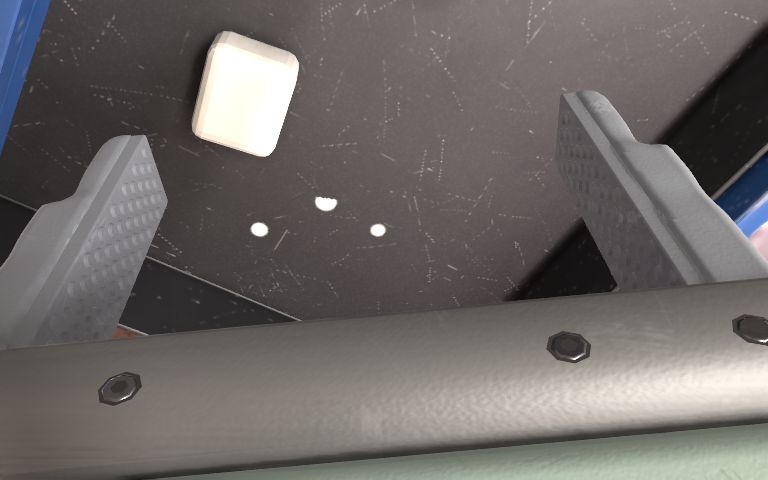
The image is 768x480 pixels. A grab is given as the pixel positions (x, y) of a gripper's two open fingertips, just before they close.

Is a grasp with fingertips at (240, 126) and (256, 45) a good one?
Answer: No

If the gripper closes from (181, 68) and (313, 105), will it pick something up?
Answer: Yes

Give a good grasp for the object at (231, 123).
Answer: [[187, 67], [306, 106]]

